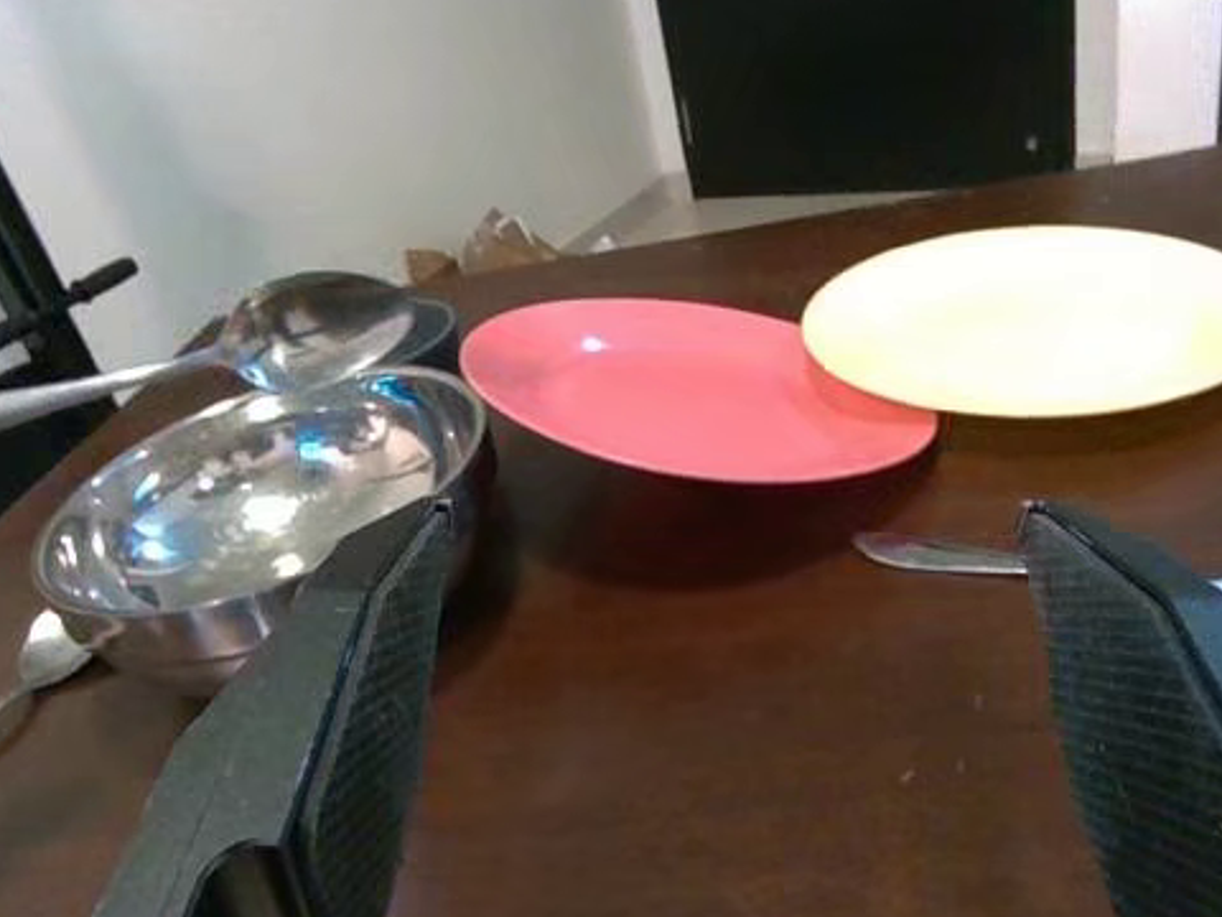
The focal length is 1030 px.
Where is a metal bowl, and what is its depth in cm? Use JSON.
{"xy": [176, 556], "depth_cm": 38.8}
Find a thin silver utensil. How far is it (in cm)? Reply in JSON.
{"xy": [52, 658], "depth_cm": 40.6}
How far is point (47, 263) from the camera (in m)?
1.060
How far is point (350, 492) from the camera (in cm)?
40.2
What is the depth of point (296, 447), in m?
0.421
